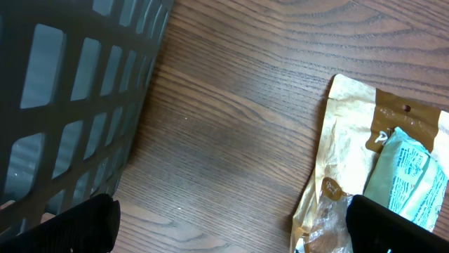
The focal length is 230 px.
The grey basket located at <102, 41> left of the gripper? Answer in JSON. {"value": true}
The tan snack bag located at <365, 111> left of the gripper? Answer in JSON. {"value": false}
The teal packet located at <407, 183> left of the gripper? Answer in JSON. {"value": false}
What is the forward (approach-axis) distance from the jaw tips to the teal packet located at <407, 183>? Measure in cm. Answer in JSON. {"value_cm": 8.2}
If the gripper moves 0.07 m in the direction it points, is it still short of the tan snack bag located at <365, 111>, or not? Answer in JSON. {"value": true}
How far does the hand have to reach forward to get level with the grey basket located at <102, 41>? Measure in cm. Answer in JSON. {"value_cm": 5.6}
